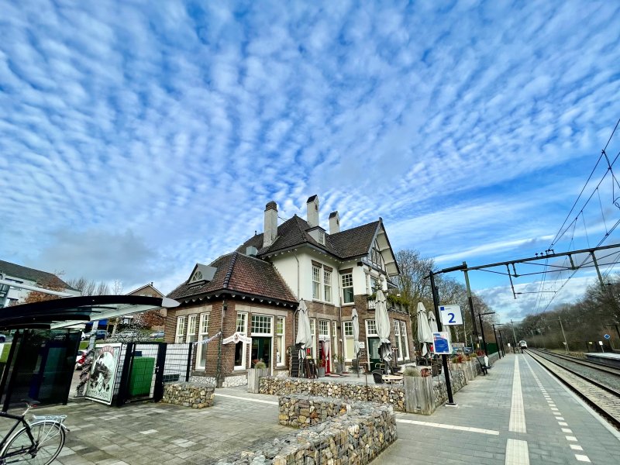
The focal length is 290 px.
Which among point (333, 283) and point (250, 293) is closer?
point (250, 293)

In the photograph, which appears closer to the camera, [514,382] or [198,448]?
[198,448]

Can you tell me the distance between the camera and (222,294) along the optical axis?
45.8ft

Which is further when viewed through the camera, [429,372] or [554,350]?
[554,350]

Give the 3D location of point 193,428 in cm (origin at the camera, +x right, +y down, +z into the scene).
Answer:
(-272, 459, 685)

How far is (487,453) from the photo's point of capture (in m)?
5.21

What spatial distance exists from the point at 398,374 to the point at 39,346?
13.2 m

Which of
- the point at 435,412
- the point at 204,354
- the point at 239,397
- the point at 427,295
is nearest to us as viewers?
the point at 435,412

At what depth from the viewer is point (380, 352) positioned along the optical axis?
1322cm

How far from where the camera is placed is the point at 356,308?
20531 mm

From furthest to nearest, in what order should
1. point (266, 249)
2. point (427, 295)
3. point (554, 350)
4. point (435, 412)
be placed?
1. point (554, 350)
2. point (427, 295)
3. point (266, 249)
4. point (435, 412)

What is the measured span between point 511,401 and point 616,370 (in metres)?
21.1

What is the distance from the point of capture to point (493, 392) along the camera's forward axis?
11.8 metres

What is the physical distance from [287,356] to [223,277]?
5796mm

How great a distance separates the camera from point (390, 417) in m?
6.00

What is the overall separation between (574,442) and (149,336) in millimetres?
35980

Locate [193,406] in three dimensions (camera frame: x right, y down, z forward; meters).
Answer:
(-3.63, 5.42, 9.13)

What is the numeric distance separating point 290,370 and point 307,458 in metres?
12.5

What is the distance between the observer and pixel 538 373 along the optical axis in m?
21.0

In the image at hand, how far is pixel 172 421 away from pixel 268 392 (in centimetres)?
480

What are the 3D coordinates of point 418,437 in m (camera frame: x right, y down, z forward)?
(2.27, 4.30, 6.16)

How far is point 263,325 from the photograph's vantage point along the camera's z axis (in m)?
15.8

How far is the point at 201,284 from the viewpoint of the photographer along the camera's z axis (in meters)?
16.1
